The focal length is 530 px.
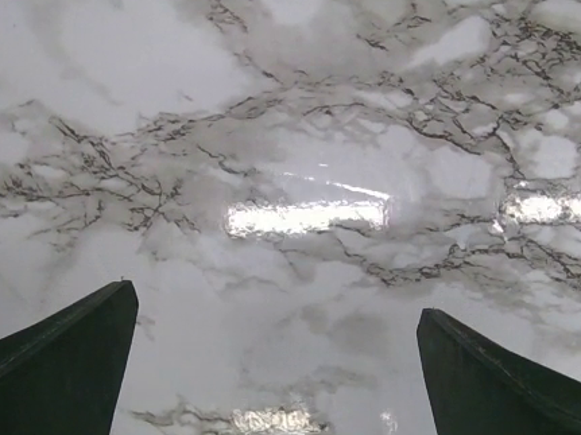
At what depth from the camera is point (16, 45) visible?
28.5 centimetres

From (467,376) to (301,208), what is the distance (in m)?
0.16

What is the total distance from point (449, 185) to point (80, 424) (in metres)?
0.20

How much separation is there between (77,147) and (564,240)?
25.0cm

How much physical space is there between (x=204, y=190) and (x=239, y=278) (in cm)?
4.8

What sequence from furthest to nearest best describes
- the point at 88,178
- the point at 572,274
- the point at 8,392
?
the point at 88,178, the point at 572,274, the point at 8,392

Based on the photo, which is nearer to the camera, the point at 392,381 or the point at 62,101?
the point at 392,381

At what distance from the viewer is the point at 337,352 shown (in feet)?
0.86

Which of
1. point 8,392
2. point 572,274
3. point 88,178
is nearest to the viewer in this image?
point 8,392

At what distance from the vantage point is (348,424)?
0.852 feet

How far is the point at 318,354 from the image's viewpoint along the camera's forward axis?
0.862ft

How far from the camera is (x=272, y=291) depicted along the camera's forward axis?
0.27 meters

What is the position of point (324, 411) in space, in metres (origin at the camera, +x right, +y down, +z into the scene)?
(0.017, 0.098, 0.261)

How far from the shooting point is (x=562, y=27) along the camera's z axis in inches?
10.18

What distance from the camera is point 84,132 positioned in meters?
0.28

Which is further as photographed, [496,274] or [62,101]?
[62,101]

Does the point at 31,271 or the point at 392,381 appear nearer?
the point at 392,381

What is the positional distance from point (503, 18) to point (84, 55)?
8.37 inches

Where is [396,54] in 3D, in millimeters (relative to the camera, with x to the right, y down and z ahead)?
(52, -80, 266)

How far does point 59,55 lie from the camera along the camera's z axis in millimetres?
283

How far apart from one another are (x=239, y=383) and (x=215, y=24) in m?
0.18

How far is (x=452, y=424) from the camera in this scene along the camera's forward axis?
120 millimetres

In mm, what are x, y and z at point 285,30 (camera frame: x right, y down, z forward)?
(-3, -94, 272)
